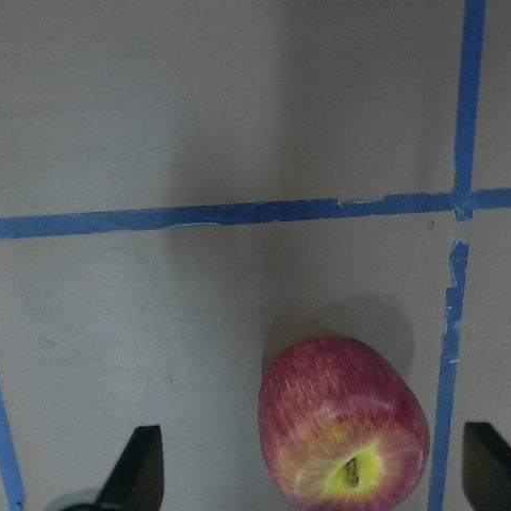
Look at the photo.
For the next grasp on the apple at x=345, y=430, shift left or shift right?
right

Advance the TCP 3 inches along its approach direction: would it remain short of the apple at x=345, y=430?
no

